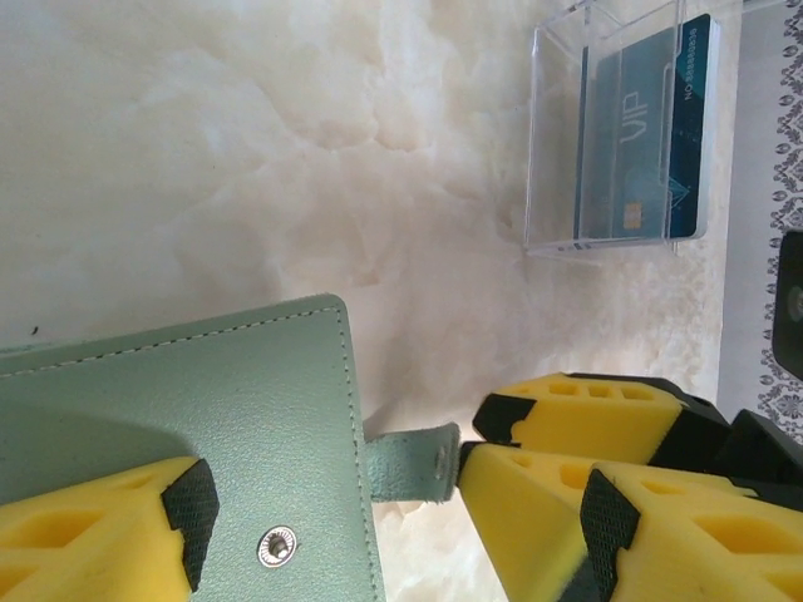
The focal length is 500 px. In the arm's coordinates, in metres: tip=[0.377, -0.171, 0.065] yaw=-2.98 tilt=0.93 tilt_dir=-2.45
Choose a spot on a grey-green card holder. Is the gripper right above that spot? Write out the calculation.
Grey-green card holder: at (190, 415)
Going straight down, the gripper lands at: (306, 453)
Gap right in the image ≈ -0.026 m
Gap up in the image ≈ 0.013 m
Image right, in the arm's axes = (cos(yaw), sin(yaw)) = (cos(-2.98), sin(-2.98)) = (-0.987, -0.161)
Image up, in the arm's axes = (-sin(yaw), cos(yaw)) = (0.161, -0.987)
Move = gap right × image right + gap up × image up = -0.026 × (-0.987, -0.161) + 0.013 × (0.161, -0.987) = (0.028, -0.009) m
Goal = tip + move = (0.377, -0.171) + (0.028, -0.009) = (0.405, -0.180) m
Distance to move = √(0.028² + (-0.009)²) = 0.029 m
Lined up (within 0.02 m)? 0.029 ≥ 0.02, so no
